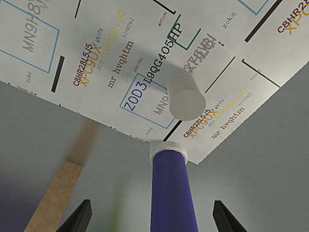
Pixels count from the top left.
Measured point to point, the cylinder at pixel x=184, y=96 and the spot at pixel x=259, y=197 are 189.3 cm apart.
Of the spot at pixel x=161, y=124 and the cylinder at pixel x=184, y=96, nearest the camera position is the cylinder at pixel x=184, y=96.
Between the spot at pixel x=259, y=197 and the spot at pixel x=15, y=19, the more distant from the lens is the spot at pixel x=259, y=197.
